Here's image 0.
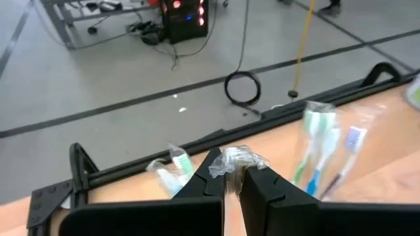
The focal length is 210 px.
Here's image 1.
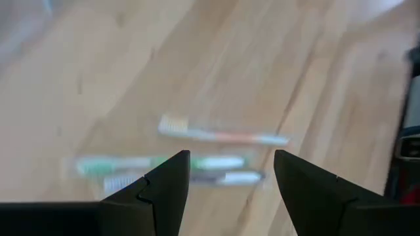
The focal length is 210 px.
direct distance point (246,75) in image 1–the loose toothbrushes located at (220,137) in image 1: 0.09 m
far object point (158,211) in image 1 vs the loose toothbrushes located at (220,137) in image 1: the loose toothbrushes located at (220,137) in image 1
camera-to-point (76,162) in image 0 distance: 0.35 m
